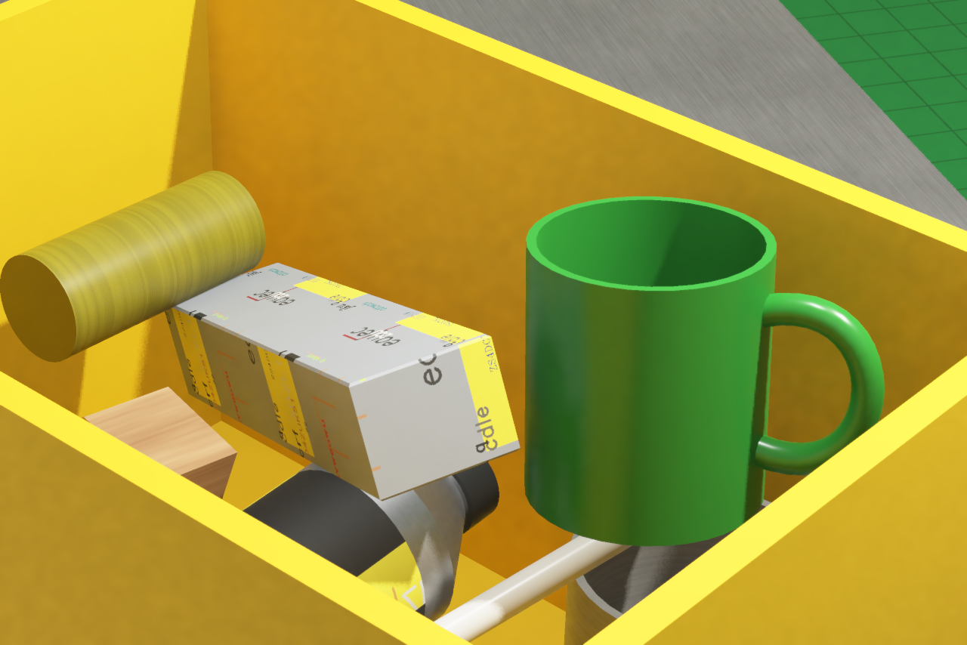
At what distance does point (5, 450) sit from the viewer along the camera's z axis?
27.28 inches

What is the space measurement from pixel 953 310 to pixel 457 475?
0.538 ft

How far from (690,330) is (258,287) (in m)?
0.203

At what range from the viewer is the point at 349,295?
2.751 ft

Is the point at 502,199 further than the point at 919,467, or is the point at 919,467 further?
the point at 502,199

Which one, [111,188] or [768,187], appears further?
[111,188]

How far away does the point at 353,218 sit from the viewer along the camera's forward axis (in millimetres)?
952

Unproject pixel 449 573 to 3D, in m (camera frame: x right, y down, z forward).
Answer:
(-0.010, 0.077, 0.787)

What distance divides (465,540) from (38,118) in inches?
9.05

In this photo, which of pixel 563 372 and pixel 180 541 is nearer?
pixel 180 541

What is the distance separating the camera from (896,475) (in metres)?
0.685

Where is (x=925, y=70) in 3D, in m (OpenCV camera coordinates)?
(0.481, -0.274, 2.774)

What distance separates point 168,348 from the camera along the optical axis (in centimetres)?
101.7

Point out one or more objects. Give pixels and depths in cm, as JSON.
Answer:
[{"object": "box", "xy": [345, 378], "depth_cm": 73.3}]

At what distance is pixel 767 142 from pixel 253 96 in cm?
39.7

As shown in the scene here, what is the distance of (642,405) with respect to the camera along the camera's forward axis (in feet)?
2.456

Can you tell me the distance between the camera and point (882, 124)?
1305 millimetres

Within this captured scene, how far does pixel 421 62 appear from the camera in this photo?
89.3 cm
